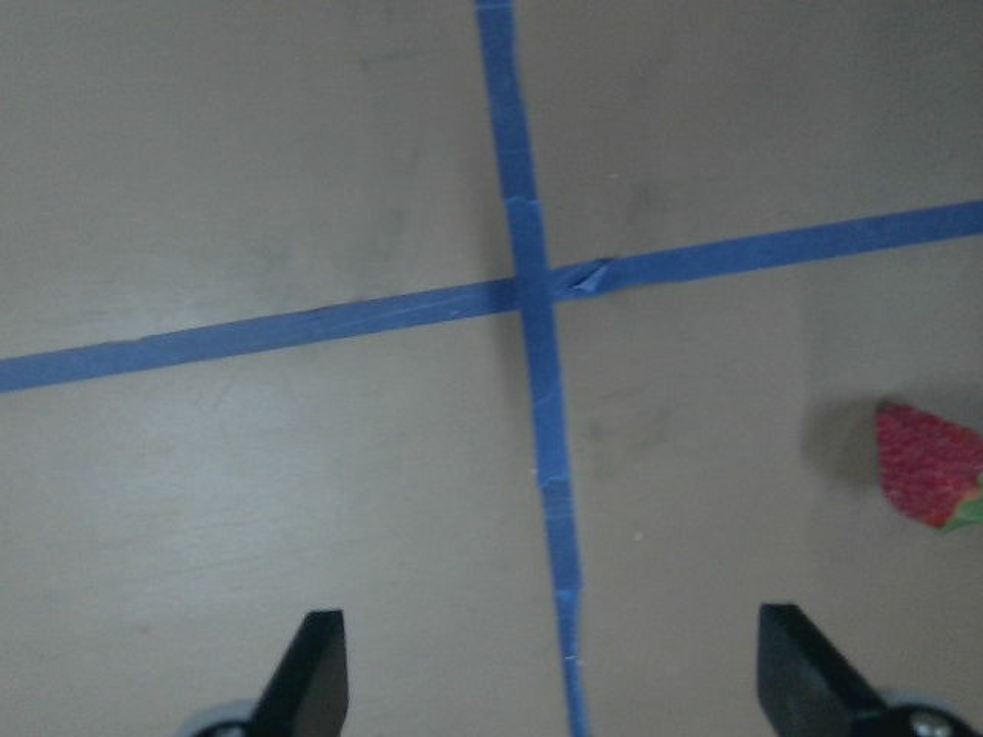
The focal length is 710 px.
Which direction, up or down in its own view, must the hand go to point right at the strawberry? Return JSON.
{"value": "up"}
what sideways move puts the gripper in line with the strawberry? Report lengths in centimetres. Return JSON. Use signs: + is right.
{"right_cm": 11.3}
